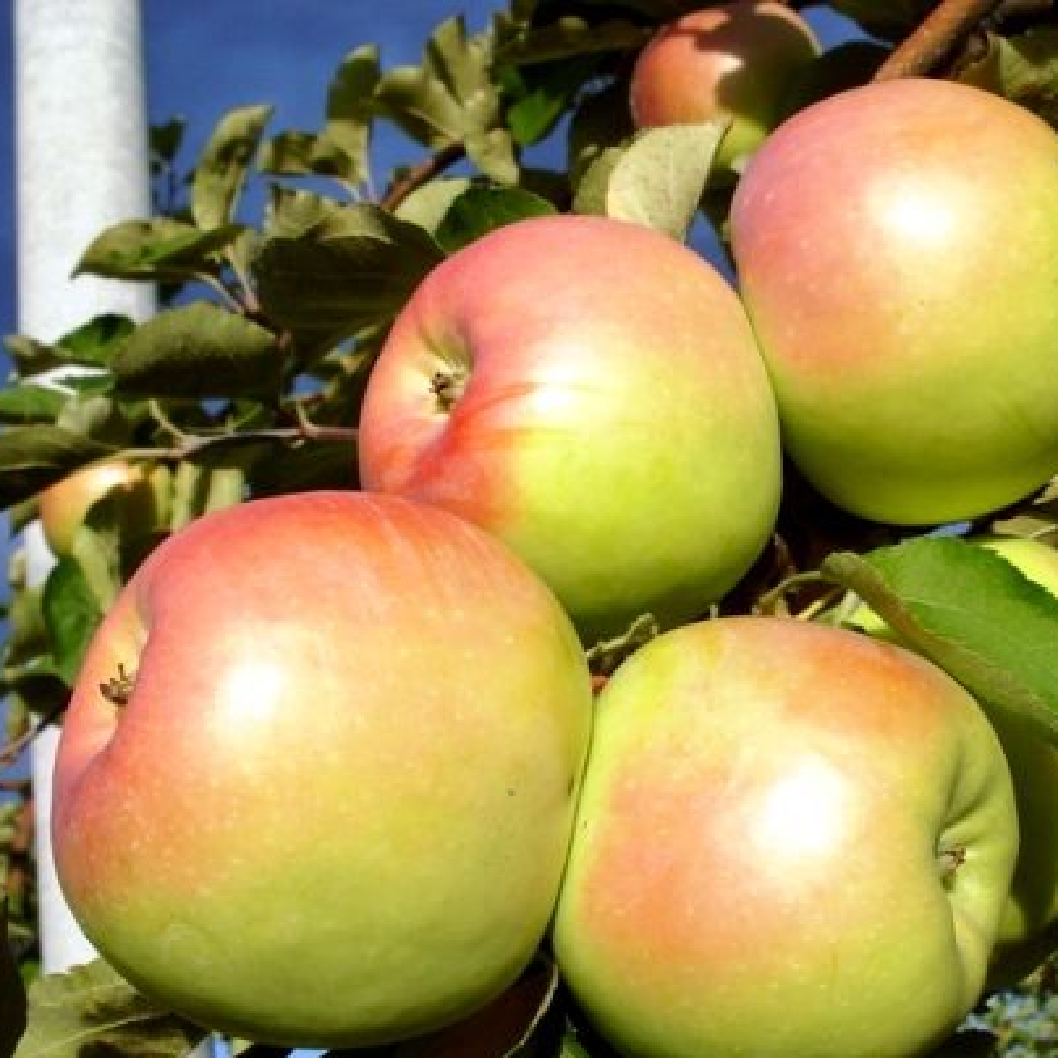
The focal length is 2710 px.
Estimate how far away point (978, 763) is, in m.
0.41
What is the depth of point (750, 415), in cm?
43.9
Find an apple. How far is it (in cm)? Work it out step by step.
Position in the image: (320, 768)
Edge pixels: (210, 1025), (441, 511)
Apparent size = sqrt((441 - 210)^2 + (1025 - 511)^2) = 564 px
True size: about 8.1 cm
Distance = focal length * true size / apparent size = 2710 * 8.1 / 564 = 38.9 cm
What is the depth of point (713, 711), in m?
0.41
